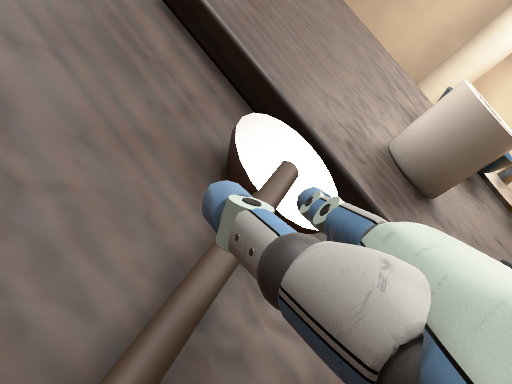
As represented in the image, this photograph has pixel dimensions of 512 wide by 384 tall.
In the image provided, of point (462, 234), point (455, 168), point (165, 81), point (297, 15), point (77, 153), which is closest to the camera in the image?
point (77, 153)

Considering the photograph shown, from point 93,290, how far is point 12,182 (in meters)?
0.05

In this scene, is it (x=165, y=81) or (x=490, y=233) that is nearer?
(x=165, y=81)

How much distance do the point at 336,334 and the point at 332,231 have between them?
0.215 ft

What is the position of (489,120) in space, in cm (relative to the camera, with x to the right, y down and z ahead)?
(20.5, -6.3, 38.8)

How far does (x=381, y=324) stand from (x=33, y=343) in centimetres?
11.4

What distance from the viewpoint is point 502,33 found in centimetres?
248.9

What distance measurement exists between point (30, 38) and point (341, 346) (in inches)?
8.76

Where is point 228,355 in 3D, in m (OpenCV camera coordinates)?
(-0.012, 0.070, 0.189)

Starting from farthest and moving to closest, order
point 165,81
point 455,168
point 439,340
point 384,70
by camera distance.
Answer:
point 384,70
point 455,168
point 165,81
point 439,340

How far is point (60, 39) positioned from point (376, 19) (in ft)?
10.47

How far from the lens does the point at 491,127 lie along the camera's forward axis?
38.9 cm

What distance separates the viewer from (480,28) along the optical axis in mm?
2831

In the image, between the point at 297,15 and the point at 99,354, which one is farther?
the point at 297,15

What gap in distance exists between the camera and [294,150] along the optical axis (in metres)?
0.30

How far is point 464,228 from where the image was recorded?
1.580ft

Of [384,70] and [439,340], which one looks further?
[384,70]

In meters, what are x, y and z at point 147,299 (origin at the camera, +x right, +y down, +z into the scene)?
(-0.044, 0.043, 0.178)

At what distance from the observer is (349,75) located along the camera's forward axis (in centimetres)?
55.0

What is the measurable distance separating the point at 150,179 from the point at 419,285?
168mm

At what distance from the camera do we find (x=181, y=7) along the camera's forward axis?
1.177ft

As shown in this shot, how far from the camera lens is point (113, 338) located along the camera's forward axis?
0.16 m

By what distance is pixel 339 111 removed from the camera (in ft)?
1.38
